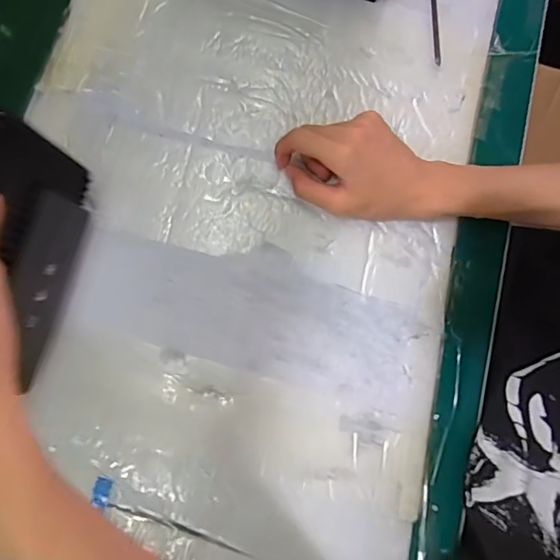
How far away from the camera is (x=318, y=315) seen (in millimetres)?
423

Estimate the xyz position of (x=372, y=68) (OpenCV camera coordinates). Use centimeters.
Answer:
(8.5, -19.6, 43.9)

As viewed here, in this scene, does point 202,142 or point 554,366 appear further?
point 202,142

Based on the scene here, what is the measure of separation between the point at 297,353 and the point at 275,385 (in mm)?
30

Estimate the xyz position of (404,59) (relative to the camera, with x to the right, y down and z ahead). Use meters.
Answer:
(0.114, -0.205, 0.440)

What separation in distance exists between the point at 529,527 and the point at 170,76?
0.40 metres

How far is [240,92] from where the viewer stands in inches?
16.70

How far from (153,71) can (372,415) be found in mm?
342

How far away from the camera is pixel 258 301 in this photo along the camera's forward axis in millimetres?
419

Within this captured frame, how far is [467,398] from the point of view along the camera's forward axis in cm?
43.8

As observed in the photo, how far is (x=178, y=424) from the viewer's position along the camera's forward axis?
405mm

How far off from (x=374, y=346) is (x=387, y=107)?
20.7cm

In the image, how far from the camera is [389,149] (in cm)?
38.6

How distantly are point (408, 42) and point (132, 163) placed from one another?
0.904 feet

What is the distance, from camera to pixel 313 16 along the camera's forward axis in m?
0.43

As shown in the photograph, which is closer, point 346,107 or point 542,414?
point 542,414

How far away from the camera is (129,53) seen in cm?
41.6

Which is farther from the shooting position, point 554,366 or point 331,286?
point 331,286

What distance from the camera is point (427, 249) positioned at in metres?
0.43

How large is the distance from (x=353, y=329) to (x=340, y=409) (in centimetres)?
6.1

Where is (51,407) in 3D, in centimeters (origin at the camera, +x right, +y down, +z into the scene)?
(-17.6, 9.3, 39.3)
